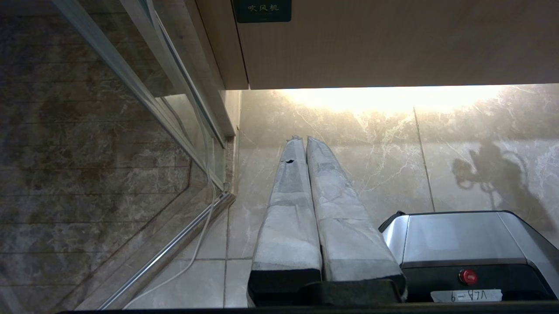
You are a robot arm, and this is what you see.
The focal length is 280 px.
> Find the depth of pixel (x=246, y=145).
Around 86.4 centimetres
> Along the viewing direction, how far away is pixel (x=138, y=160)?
Around 82.4 centimetres
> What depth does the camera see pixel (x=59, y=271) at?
Around 71.8 centimetres
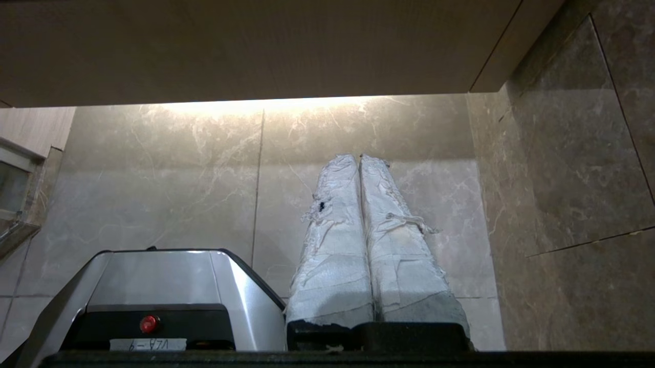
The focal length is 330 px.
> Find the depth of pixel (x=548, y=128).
Around 53.6 centimetres
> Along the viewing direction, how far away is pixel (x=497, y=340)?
Around 70.2 centimetres
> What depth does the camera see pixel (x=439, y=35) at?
Around 52.3 centimetres
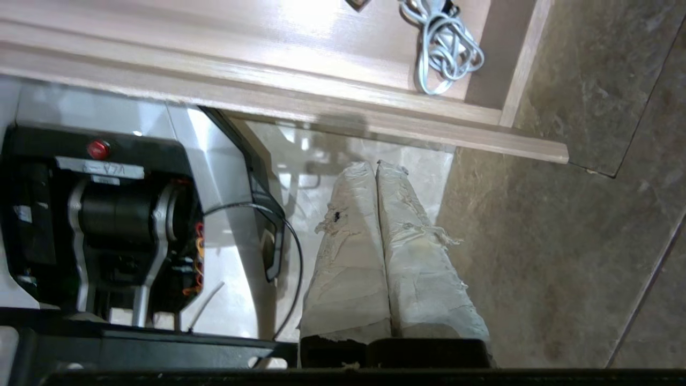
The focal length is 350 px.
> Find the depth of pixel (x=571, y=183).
Around 44.6 centimetres
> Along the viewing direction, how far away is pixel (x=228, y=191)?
Around 56.6 centimetres
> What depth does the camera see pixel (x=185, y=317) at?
Around 64.9 centimetres
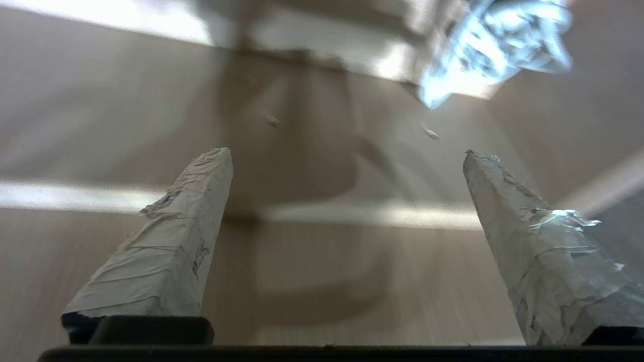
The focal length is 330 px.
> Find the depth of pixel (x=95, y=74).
Around 18.0 centimetres
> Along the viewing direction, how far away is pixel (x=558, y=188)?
Around 21.7 centimetres
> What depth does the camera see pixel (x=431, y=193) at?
Around 20.1 centimetres
